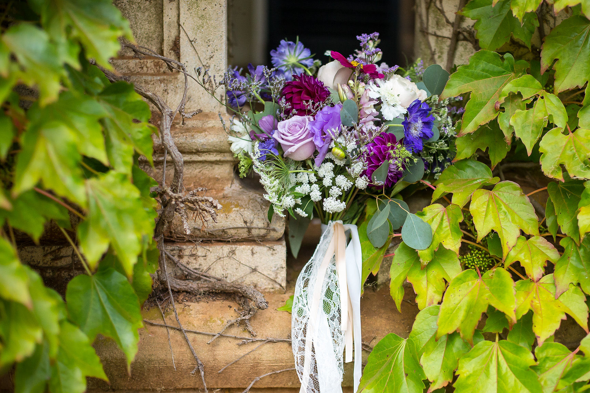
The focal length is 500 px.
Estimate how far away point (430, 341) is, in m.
0.640
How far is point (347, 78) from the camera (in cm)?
75.4
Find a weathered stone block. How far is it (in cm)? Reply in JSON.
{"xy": [238, 262], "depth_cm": 80.2}
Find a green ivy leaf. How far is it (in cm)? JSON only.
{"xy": [114, 220], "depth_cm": 48.1}
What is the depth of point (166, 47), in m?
0.837
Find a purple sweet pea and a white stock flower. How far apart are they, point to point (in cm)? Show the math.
Purple sweet pea: at (325, 129), depth: about 69.0 cm
White stock flower: at (396, 95), depth: about 71.1 cm
Gap across the image: about 11.1 cm
Depth gap = 71.1 - 69.0 = 2.1 cm
Total distance = sqrt(gap across the image^2 + depth gap^2) = sqrt(11.1^2 + 2.1^2) = 11.3 cm
